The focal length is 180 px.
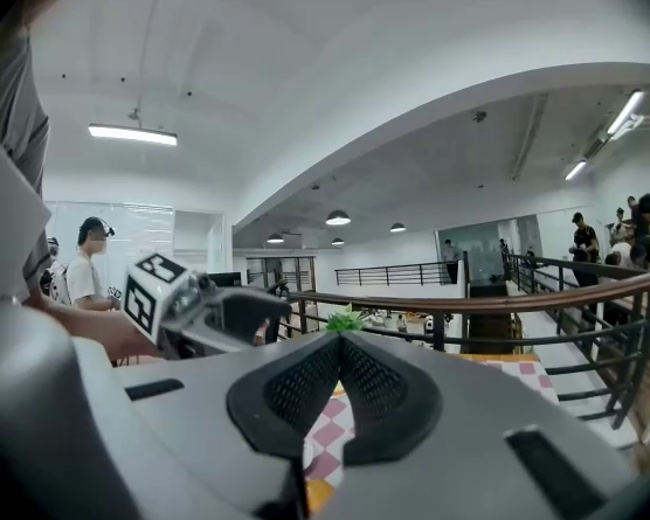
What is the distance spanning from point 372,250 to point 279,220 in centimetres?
407.8

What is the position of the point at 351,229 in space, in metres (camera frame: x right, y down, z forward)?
(1.184, -1.374, 7.825)

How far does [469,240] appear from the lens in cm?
509.4

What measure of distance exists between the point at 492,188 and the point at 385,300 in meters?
6.233

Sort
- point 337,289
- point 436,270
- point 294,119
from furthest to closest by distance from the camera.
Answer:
point 337,289, point 436,270, point 294,119

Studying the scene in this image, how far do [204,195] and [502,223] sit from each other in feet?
27.476

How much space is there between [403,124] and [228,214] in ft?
10.800

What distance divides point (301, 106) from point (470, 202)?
19.174 ft

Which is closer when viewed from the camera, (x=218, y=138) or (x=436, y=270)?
(x=218, y=138)

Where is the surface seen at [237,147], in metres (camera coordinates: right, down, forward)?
(-1.771, -2.189, 2.958)

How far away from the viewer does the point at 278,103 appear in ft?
6.651

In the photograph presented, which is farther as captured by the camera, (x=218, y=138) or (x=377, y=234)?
(x=377, y=234)

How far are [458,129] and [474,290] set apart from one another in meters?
5.158

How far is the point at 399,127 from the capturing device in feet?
3.158

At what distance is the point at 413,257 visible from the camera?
20.801ft

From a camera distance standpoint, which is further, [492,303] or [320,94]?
[320,94]

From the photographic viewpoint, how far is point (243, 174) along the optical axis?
10.003 ft

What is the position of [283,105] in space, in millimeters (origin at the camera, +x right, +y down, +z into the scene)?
(-624, -2138, 1944)

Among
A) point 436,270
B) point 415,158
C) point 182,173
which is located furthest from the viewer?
point 436,270

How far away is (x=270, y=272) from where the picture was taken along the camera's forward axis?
7.602 metres

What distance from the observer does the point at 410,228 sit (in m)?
6.083

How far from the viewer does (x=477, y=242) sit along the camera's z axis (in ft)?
16.084

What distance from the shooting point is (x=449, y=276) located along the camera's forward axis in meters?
5.465
